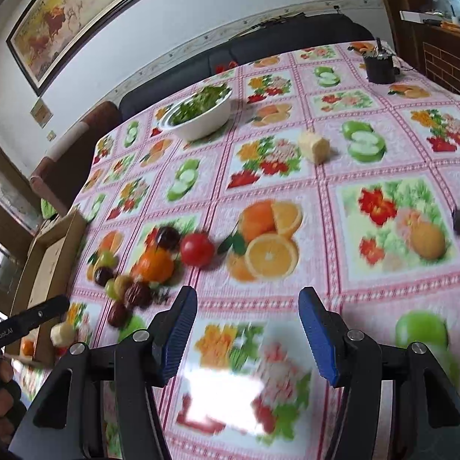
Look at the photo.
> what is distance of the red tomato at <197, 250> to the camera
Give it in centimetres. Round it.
I'd estimate 20 centimetres.
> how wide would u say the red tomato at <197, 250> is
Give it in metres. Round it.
Roughly 0.03 metres.
